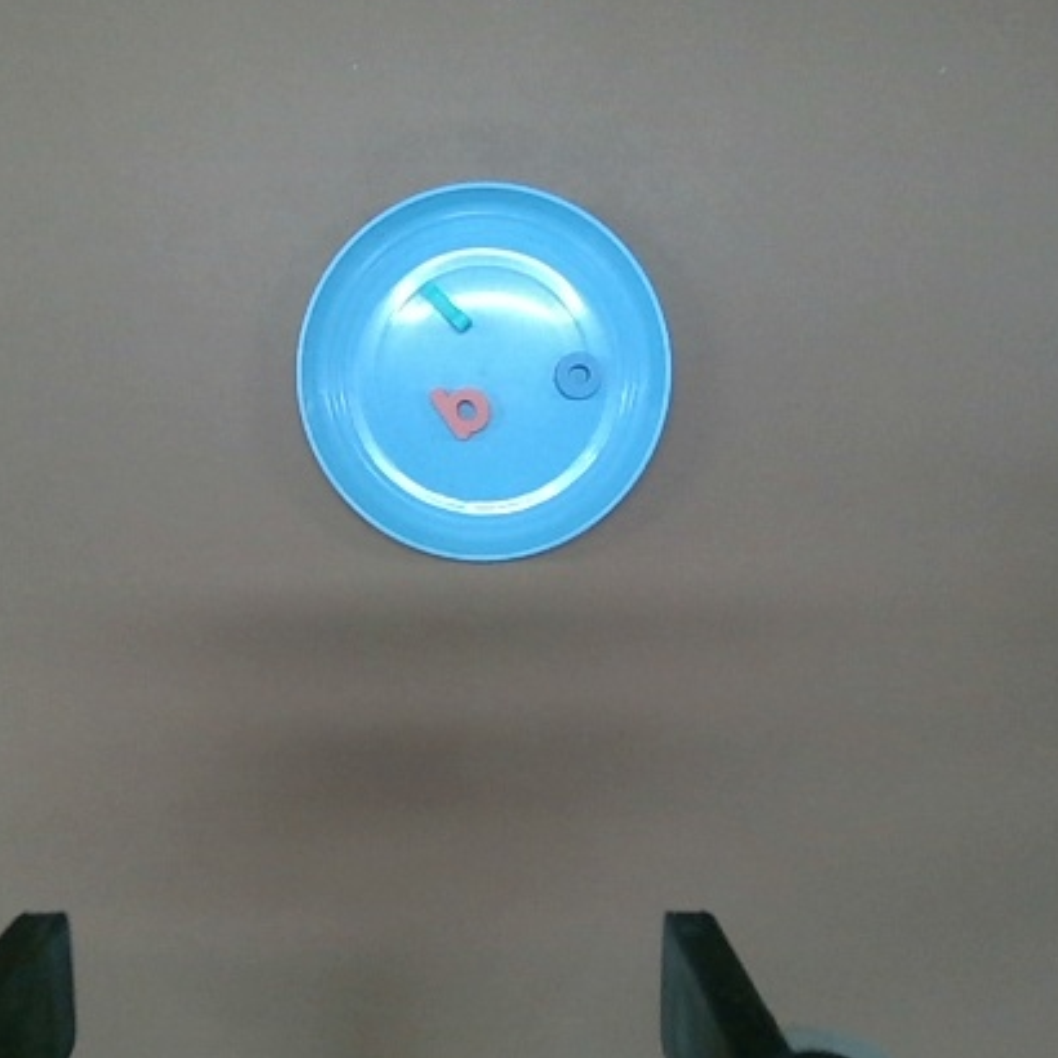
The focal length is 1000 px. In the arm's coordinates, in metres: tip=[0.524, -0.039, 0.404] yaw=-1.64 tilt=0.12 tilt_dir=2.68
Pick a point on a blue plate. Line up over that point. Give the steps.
Blue plate: pixel (486, 352)
Where the gripper would land: (448, 526)
Gap right in the picture ≈ 0.022 m
Gap up in the picture ≈ 0.094 m
Picture right, in the arm's axes = (cos(yaw), sin(yaw)) = (cos(-1.64), sin(-1.64)) = (-0.069, -0.998)
Picture up, in the arm's axes = (-sin(yaw), cos(yaw)) = (0.998, -0.069)
Move = gap right × picture right + gap up × picture up = 0.022 × (-0.069, -0.998) + 0.094 × (0.998, -0.069) = (0.092, -0.028) m
New position = tip + move = (0.524, -0.039) + (0.092, -0.028) = (0.616, -0.067) m
Length of the move = √(0.092² + (-0.028)²) = 0.096 m
Lined up already (within 0.02 m)? 0.096 ≥ 0.02, so no
